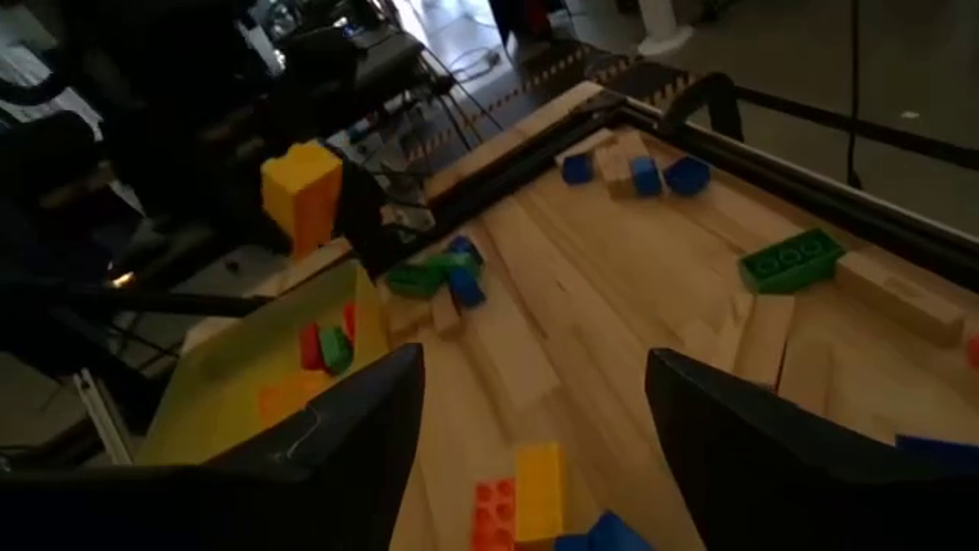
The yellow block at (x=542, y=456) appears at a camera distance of 0.34 metres.
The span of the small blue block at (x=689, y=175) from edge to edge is 0.04 metres.
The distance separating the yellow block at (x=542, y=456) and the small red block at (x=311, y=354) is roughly 0.30 metres.
